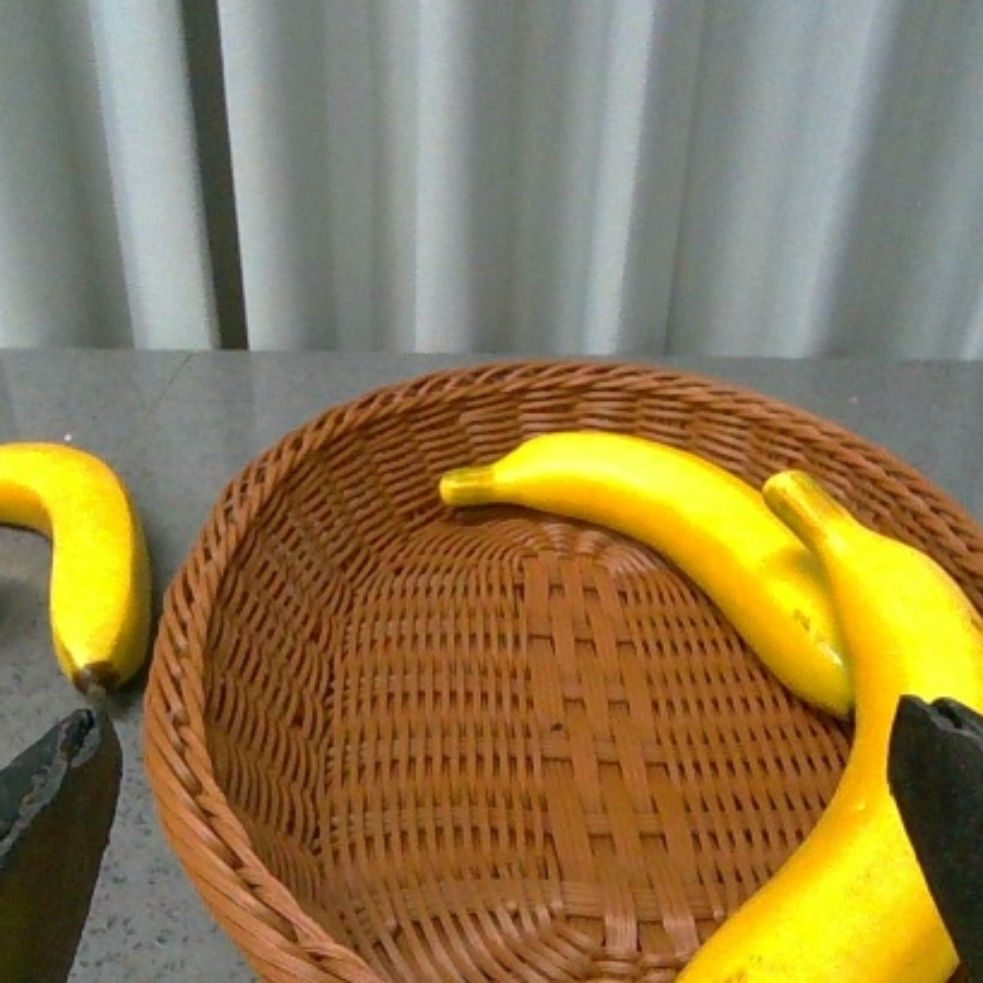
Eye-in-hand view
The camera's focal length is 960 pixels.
Input: Left or right of the claw is the curved yellow banana @ <820, 969>? Reply in plain English.
Output: Relative to the gripper, the curved yellow banana @ <820, 969> is on the right.
Input: What's the spacing between the jaw tips and the brown wicker basket @ <474, 765>? Reply in plain English.
Output: From the fingertips, the distance to the brown wicker basket @ <474, 765> comes to 206 mm.
Input: Along the approach vector, what's the offset from the TCP to the curved yellow banana @ <820, 969>? Reply in plain English.
Output: For the fingertips to be even with the curved yellow banana @ <820, 969>, the arm must advance 44 mm.
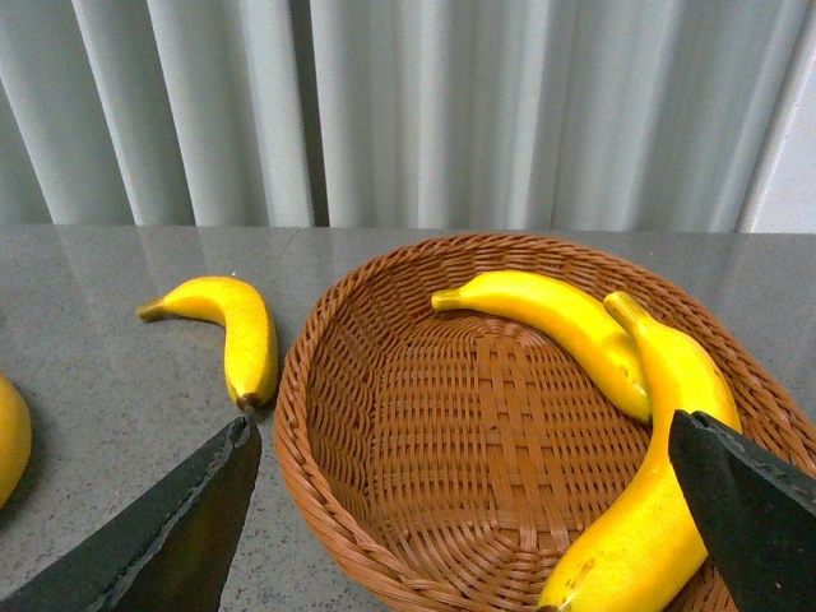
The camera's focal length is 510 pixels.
Input: Left or right of the claw is the curved yellow banana @ <641, 551>? Reply in plain English.
Output: Relative to the gripper, the curved yellow banana @ <641, 551> is on the right.
Input: What's the spacing between the jaw tips and the brown wicker basket @ <449, 446>? Reply in plain English.
Output: From the fingertips, the distance to the brown wicker basket @ <449, 446> comes to 206 mm.
Input: Along the approach vector, what's the offset from the TCP to the curved yellow banana @ <641, 551>? Reply in plain English.
Output: For the fingertips to be even with the curved yellow banana @ <641, 551>, the arm must advance 45 mm.
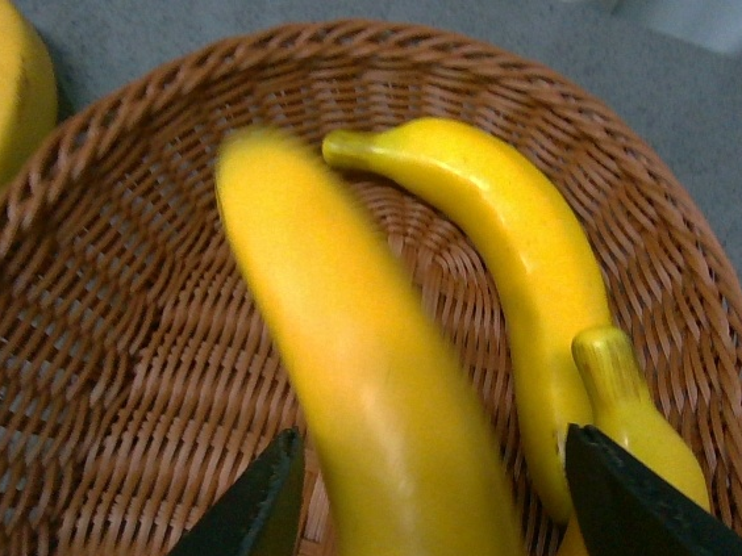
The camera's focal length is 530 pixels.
Input: Left or right of the claw is the brown wicker basket @ <120, 387>? Reply in plain English.
Output: Relative to the gripper, the brown wicker basket @ <120, 387> is on the left.
Input: What's the spacing between the jaw tips and the curved yellow banana @ <428, 522>? Reply in plain English.
Output: From the fingertips, the distance to the curved yellow banana @ <428, 522> comes to 25 mm.
Input: Along the approach vector, what's the offset from the TCP to the brown wicker basket @ <120, 387>? Reply in plain English.
Output: For the fingertips to be even with the brown wicker basket @ <120, 387>, the arm must advance 81 mm.
